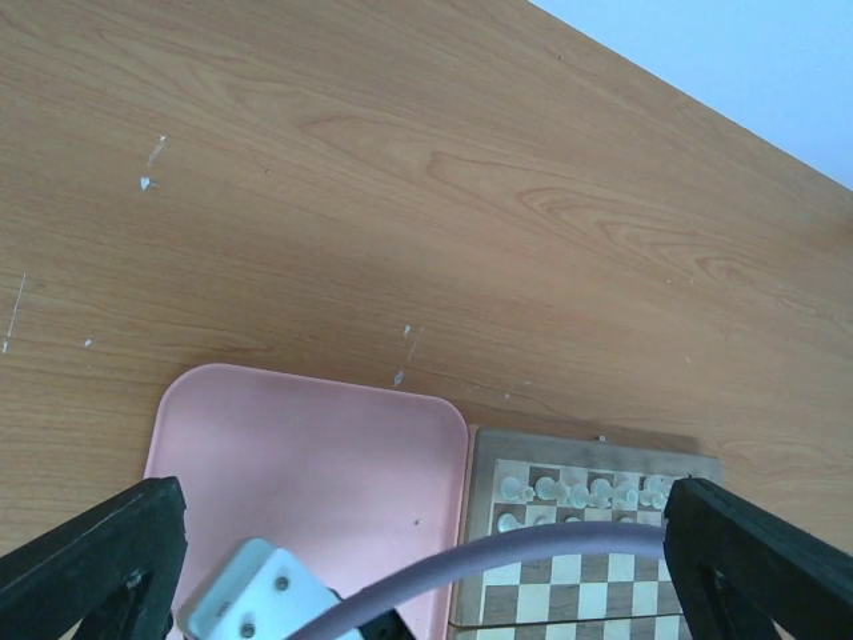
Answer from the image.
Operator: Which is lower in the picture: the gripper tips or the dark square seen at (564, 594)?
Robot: The dark square seen at (564, 594)
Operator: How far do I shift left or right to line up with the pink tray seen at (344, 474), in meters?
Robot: 0.057m to the left
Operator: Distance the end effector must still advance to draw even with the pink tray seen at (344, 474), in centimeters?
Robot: Roughly 21.8cm
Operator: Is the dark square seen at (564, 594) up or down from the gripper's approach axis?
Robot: Down
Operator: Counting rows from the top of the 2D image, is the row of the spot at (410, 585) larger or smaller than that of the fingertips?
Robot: Larger
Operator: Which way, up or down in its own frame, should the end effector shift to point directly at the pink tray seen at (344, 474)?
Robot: Down
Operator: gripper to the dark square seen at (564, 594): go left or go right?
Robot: Right
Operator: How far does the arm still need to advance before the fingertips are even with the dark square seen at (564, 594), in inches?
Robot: Roughly 8.5in
